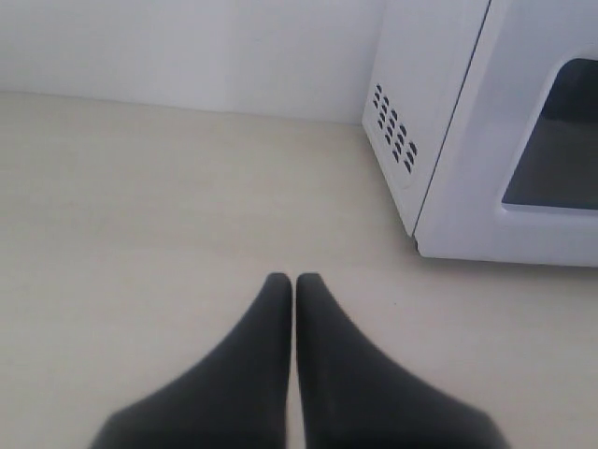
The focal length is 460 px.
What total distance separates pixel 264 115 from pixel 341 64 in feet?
0.433

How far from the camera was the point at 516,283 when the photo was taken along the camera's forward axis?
422mm

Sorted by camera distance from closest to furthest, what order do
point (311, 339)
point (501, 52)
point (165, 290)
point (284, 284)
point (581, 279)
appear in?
point (311, 339) < point (284, 284) < point (501, 52) < point (165, 290) < point (581, 279)

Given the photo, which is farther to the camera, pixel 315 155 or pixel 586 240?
pixel 315 155

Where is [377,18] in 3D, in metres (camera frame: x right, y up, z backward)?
(0.103, 0.238, -0.594)

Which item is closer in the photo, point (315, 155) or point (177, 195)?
point (177, 195)

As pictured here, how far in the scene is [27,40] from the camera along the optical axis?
608mm

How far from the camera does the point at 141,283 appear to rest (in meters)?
0.371

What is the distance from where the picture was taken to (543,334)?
1.222ft

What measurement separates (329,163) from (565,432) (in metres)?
0.371

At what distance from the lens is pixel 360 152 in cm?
61.8

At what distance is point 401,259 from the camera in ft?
1.419

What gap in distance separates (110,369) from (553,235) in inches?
14.63

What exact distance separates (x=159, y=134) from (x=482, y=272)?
420 mm

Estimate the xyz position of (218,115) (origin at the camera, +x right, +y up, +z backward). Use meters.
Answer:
(-0.115, 0.129, -0.672)

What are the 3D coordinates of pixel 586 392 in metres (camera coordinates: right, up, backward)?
(0.205, -0.133, -0.328)

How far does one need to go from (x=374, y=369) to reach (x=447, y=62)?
359 millimetres

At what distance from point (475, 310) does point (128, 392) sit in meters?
0.273

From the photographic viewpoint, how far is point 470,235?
401mm

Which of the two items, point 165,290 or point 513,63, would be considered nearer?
point 513,63

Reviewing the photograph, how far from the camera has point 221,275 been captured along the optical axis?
0.389 metres

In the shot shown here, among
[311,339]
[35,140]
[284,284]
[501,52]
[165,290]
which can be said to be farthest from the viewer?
[35,140]

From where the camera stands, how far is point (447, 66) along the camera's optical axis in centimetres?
38.0
